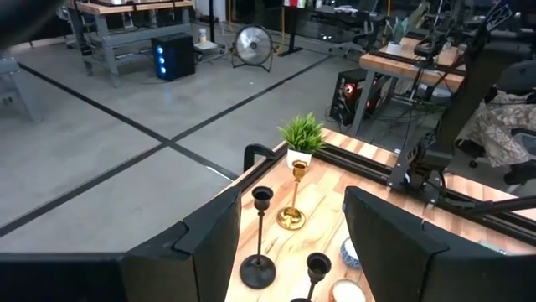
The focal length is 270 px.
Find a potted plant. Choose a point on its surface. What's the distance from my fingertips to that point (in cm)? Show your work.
Where the fingertips would meet: pixel (295, 201), depth ≈ 11.0 cm
Potted plant: pixel (302, 131), depth ≈ 74.8 cm
Ahead = object depth − fingertip depth = 74.8 − 11.0 = 63.8 cm
Right of the fingertips ≈ 8.0 cm
Down from the fingertips ≈ -8.0 cm
Distance = √(ahead² + right² + down²) = √(63.8² + 8.0² + (-8.0)²) = 64.8 cm
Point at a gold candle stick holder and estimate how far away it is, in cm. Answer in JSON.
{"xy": [291, 216], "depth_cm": 65.7}
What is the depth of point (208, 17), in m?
5.17
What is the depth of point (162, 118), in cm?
286.2
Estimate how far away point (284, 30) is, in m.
5.47
